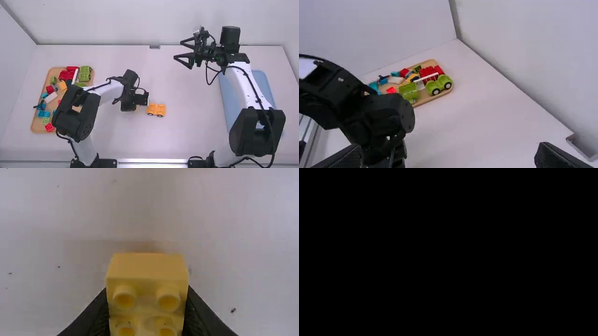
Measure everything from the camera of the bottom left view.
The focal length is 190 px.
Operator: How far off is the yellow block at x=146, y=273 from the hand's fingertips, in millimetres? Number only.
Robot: 23
